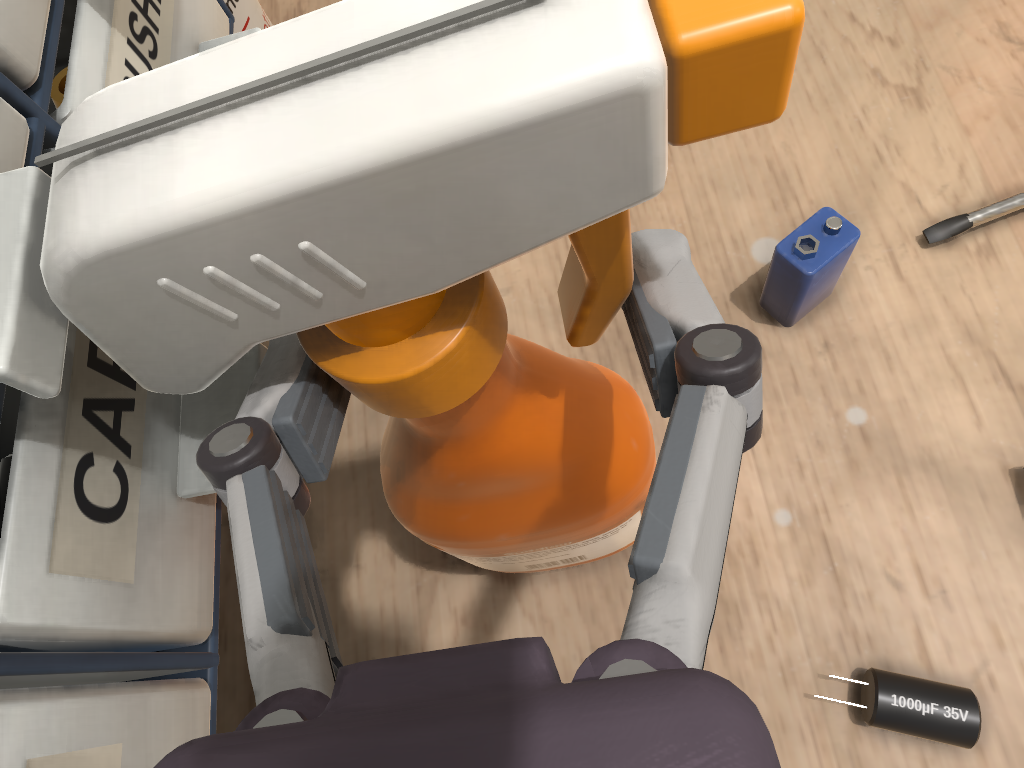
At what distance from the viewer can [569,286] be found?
4.85 inches

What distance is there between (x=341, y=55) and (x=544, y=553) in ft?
0.577

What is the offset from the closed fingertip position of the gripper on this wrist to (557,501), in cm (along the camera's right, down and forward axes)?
(1.8, 3.9, 5.2)

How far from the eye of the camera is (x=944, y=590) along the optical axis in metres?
0.244

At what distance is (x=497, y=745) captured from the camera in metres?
0.054

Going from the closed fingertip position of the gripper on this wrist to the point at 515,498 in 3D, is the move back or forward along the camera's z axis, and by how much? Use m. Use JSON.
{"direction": "forward", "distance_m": 0.048}

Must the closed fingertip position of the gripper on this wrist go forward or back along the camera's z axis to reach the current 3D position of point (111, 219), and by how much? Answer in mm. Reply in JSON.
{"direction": "back", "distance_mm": 54}

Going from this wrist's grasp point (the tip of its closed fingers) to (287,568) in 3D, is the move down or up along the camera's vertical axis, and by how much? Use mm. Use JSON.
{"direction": "down", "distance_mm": 31}

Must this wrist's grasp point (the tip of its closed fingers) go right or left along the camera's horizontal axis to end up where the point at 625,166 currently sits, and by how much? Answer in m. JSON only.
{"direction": "right", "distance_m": 0.018}

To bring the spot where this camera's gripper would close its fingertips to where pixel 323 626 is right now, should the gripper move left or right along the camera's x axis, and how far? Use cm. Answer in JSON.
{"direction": "left", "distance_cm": 1.8}

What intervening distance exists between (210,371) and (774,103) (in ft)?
0.278

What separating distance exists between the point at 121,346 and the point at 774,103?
87mm

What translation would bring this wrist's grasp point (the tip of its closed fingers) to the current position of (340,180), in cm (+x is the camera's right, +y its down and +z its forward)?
(-1.2, -1.2, -5.8)

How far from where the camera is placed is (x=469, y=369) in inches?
4.57

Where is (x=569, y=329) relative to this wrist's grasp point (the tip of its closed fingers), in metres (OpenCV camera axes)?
(0.016, -0.001, -0.003)

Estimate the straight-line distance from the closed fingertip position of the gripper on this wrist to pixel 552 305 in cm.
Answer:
18.5

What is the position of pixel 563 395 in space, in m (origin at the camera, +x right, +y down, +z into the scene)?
(0.012, 0.003, 0.164)

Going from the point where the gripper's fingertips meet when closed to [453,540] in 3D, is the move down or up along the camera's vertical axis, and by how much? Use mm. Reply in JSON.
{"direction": "down", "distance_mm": 53}

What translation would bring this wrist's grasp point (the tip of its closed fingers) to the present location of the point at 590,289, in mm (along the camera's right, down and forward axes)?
(18, -6, -18)

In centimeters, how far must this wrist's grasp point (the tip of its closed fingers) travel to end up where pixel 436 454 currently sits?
3.7
